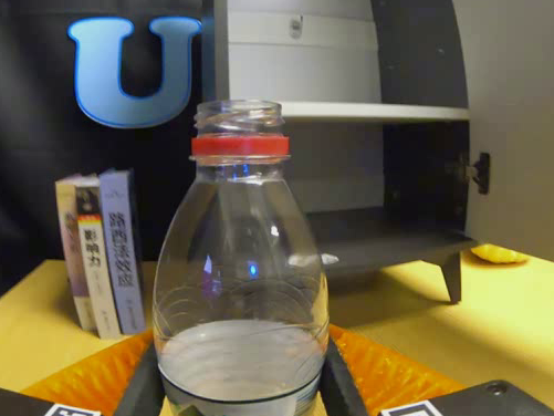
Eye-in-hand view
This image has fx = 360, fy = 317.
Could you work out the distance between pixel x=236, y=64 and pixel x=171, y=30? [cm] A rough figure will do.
Approx. 25 cm.
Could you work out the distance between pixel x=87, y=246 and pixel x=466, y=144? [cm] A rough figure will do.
Approx. 53 cm.
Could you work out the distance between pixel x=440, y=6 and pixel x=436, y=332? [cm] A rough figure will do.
Approx. 55 cm.
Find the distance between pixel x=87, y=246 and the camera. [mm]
Approx. 384 mm.
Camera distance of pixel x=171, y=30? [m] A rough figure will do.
Approx. 0.68 m.
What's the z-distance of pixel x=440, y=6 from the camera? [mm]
Approx. 435 mm.
